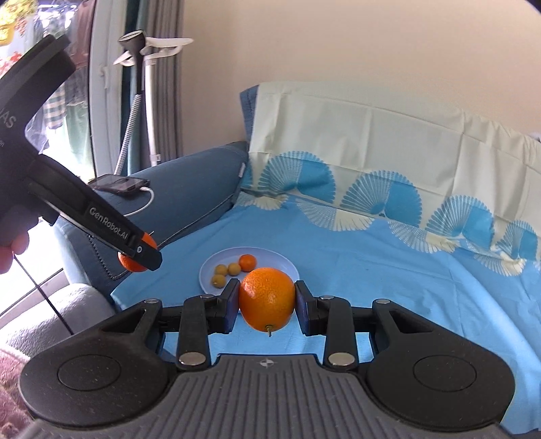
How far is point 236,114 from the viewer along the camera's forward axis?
1.011 metres

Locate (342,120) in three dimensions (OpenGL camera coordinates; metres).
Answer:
(0.230, 0.333, -0.718)

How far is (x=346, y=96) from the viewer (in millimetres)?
695

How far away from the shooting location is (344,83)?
0.694m

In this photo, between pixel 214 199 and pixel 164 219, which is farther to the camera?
pixel 214 199

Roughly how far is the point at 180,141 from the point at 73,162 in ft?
4.657

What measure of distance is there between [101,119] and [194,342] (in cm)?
129.3

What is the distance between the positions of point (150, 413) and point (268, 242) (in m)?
0.595

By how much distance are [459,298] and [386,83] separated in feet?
2.303

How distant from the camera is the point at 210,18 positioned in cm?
83.9

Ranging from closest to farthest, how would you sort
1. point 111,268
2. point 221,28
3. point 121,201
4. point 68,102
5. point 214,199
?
point 111,268 → point 121,201 → point 214,199 → point 221,28 → point 68,102

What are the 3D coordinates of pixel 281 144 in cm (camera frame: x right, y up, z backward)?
(4.5, 26.9, -79.7)

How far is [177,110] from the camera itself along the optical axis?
3.558 ft

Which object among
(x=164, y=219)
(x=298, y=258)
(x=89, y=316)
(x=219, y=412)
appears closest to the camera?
(x=219, y=412)

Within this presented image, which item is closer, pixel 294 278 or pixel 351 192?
pixel 294 278

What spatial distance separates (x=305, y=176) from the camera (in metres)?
0.796

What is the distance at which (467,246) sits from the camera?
1.979ft

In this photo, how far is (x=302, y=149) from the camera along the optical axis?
0.780 m

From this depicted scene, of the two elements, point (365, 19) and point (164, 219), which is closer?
point (164, 219)

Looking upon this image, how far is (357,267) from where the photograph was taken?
0.556 metres

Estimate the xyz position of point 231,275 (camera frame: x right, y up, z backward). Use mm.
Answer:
(-75, -98, -504)

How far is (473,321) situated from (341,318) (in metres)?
0.532

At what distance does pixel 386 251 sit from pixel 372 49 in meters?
0.685
